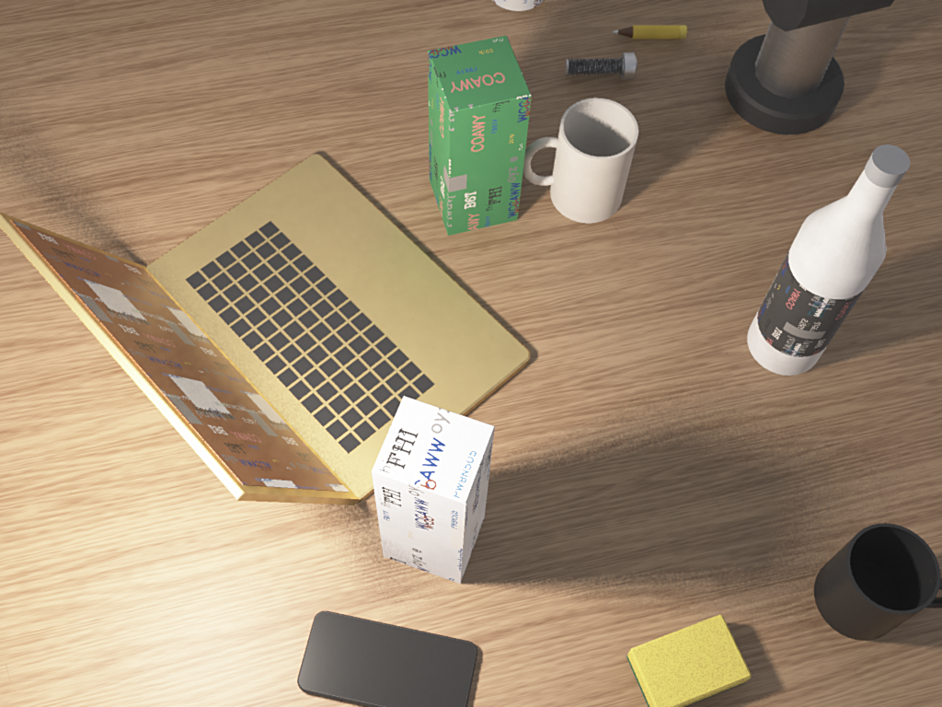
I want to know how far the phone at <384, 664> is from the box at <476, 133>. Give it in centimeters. around 49.6cm
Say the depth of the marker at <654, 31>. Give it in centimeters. around 131.0cm
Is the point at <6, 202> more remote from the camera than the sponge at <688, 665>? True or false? true
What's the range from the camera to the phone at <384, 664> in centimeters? around 95.4cm
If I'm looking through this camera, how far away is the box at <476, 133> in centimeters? around 103.9cm
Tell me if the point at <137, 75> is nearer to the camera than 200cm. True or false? true
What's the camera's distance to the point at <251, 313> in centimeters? around 111.1cm
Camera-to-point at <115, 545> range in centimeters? around 100.5cm
